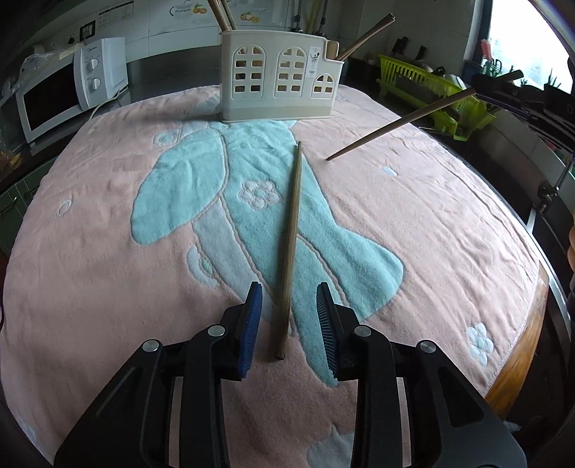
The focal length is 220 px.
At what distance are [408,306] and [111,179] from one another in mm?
316

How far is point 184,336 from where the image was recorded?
0.110 meters

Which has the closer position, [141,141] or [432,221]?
[432,221]

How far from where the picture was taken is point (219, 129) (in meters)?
0.274

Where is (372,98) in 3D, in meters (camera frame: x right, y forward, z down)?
(0.291, 0.639, -0.475)

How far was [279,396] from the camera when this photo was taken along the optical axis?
0.097 meters

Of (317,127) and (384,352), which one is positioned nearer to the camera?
(384,352)

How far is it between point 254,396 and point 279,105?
13.64 inches

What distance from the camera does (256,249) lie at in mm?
158

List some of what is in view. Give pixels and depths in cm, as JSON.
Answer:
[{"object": "pink towel", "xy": [413, 230], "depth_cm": 19.3}, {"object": "cream utensil holder", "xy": [280, 81], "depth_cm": 26.7}, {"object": "wooden chopstick", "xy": [292, 238], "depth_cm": 16.9}]

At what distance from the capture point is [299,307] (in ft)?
0.440

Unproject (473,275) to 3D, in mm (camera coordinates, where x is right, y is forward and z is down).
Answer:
(186, 165, 43)

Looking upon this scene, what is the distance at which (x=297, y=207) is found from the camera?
0.189 meters

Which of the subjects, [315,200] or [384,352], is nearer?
[384,352]

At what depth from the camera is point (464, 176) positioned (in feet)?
1.014

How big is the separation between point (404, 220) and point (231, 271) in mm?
169

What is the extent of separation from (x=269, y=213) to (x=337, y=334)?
0.411ft

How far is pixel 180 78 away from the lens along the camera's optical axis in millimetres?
627
